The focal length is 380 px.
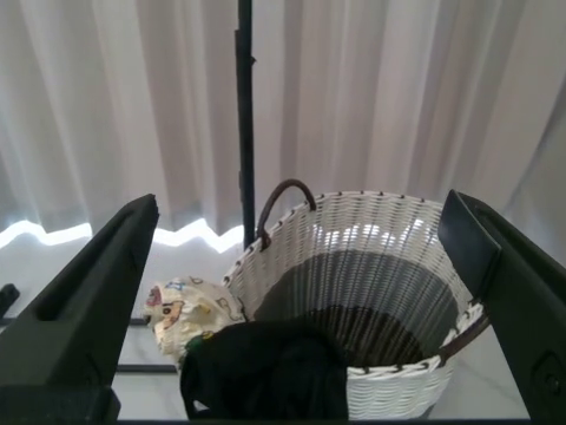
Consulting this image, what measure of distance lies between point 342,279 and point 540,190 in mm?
826

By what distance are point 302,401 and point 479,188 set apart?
1244mm

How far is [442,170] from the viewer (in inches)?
54.04

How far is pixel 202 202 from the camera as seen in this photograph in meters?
1.39

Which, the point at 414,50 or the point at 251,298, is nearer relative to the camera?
the point at 251,298

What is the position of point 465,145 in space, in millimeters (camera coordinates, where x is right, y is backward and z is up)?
(619, -1312, 227)

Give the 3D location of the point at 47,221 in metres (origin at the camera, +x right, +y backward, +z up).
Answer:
(-0.839, -1.330, -0.031)

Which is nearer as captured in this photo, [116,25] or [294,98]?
[116,25]

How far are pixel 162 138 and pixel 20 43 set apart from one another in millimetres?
474

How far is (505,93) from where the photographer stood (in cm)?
120.1

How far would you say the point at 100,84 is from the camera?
1156mm

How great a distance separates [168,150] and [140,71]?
10.38 inches

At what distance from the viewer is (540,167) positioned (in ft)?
4.06

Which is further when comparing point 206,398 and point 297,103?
point 297,103

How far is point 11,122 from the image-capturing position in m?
1.19

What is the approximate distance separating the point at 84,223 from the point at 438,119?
127.6 centimetres

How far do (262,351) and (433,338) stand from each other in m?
0.50

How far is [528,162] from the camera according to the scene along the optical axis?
129.7cm

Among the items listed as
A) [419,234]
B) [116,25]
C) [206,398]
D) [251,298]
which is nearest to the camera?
[206,398]

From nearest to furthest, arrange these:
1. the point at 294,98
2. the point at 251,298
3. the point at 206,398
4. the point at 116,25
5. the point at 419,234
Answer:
the point at 206,398 < the point at 251,298 < the point at 419,234 < the point at 116,25 < the point at 294,98

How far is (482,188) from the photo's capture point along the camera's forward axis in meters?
1.40

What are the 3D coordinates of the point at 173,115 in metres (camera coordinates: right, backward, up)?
(-0.351, -1.221, 0.314)

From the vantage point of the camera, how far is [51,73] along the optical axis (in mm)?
1123
